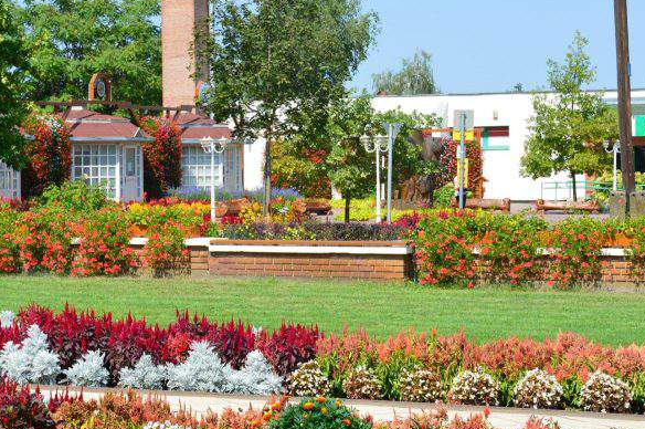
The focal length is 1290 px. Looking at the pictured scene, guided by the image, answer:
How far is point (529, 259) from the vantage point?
17982mm

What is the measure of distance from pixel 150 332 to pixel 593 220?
920 cm

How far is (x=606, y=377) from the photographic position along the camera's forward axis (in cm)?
955

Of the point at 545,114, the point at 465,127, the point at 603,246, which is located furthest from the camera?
the point at 545,114

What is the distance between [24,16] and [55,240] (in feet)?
182

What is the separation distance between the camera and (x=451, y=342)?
10136 mm

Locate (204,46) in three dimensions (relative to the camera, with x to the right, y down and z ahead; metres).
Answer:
(-2.84, -4.04, 30.92)

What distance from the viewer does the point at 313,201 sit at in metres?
39.9

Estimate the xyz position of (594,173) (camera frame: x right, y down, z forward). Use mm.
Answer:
(9732, -1490, 46744)

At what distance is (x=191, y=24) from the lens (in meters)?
57.3

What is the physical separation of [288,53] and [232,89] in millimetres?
1662

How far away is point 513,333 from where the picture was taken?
528 inches

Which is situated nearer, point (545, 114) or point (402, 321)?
point (402, 321)

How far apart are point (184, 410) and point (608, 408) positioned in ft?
10.7

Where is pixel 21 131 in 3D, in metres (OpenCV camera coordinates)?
(-9.26, -2.57, 39.13)

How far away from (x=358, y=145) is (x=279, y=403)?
103 feet

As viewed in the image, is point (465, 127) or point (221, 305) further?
point (465, 127)

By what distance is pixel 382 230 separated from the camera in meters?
20.7

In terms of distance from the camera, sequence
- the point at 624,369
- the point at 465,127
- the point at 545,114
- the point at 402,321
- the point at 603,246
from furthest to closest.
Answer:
the point at 545,114, the point at 465,127, the point at 603,246, the point at 402,321, the point at 624,369

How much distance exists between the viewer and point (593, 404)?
9.54 meters

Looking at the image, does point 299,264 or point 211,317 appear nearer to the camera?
point 211,317

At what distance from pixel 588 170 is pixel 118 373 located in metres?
37.4

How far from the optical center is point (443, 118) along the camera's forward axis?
49342 millimetres
